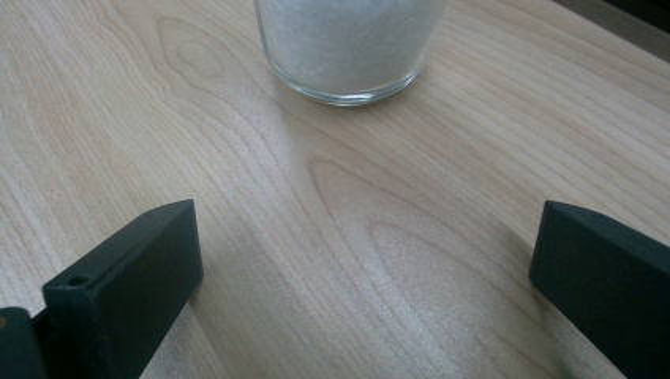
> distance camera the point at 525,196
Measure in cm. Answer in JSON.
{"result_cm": 9.7}
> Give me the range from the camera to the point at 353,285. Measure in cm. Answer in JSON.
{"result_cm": 8.6}
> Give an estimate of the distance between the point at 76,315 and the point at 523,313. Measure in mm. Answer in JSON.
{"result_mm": 91}
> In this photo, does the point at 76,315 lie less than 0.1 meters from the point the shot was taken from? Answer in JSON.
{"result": true}
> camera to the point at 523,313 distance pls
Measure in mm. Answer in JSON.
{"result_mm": 83}
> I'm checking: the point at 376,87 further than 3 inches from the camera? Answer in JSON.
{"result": true}
